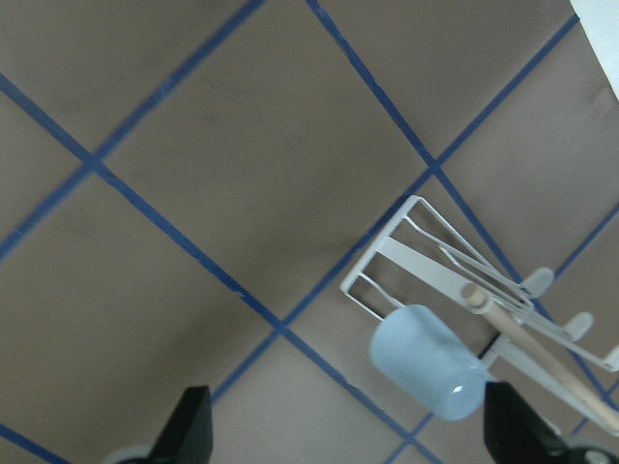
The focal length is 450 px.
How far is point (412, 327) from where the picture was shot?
386mm

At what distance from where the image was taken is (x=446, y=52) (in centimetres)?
45.9

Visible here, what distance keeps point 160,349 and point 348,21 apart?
1.190ft

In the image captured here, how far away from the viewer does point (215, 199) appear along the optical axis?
0.423 m

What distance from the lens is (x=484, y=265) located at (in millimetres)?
536

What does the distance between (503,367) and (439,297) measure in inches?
5.89

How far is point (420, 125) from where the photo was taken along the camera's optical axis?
1.543 ft

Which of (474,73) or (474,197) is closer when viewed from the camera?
(474,73)

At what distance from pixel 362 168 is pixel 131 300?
0.259 metres

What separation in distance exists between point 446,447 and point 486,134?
0.401 m

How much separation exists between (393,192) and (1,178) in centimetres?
35.8

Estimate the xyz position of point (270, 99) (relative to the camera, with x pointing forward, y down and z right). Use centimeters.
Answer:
(41.7, -12.3, -3.8)

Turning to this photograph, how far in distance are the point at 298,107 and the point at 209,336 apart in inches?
9.54

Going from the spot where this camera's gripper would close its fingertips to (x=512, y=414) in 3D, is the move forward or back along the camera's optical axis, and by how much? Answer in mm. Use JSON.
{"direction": "back", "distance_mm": 36}

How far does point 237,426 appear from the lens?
1.596 feet

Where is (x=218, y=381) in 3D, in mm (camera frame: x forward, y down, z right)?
(467, 155, -97)

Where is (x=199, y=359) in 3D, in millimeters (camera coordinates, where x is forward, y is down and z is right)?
(455, 129, -113)

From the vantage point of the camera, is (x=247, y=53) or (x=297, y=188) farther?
(x=297, y=188)

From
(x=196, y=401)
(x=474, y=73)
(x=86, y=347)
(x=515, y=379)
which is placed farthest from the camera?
(x=515, y=379)

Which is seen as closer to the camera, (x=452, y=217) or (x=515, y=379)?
(x=452, y=217)

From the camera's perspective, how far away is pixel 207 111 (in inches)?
15.83

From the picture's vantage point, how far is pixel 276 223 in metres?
0.447

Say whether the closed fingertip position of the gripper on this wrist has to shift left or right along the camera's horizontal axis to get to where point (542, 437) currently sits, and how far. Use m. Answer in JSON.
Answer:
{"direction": "right", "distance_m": 0.045}

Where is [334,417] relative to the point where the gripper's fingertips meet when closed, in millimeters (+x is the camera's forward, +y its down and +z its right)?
(363, 158, 15)

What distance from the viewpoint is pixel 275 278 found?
460 millimetres

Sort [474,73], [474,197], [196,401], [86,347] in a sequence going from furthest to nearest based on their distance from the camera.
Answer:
1. [474,197]
2. [474,73]
3. [86,347]
4. [196,401]

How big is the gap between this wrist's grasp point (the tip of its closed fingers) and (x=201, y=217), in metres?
0.296
